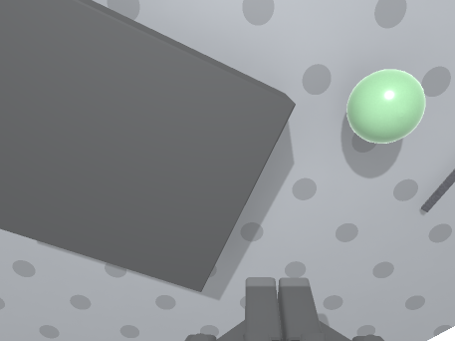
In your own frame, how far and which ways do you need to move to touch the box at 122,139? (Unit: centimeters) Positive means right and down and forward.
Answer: (-7.2, -3.9, +6.7)
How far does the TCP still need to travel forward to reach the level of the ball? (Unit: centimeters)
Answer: 7.5
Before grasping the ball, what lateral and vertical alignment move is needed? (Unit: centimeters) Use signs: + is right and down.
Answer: (+5.9, -5.3)
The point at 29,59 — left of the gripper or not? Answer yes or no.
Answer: yes
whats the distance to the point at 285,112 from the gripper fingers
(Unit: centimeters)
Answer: 8.6
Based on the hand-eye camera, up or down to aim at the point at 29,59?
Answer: up
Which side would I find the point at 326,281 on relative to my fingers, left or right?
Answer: right
